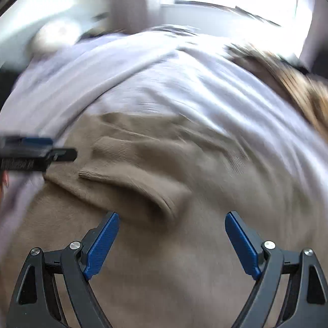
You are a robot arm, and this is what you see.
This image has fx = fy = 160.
Can you tell how far the ribbed cuff near (135, 187) is from the camera? I need it in cm. -> Maybe 18.5 cm.
What distance is the spot at (268, 188) from the camera at? I need it in cm. -> 20.8 cm.
how far apart the ribbed cuff near (135, 187) and the spot at (204, 166)
I need it in cm. -> Roughly 10.9 cm in a straight line.
Given the spot at (172, 237) and the spot at (38, 188), return the one closer to the camera. -> The spot at (172, 237) is nearer.
how far away is the spot at (125, 56) from the camera in this shot
I need it in cm. -> 47.3 cm, roughly.
How far from the camera would you say the spot at (250, 252) is? I need it in cm. -> About 6.6 cm.
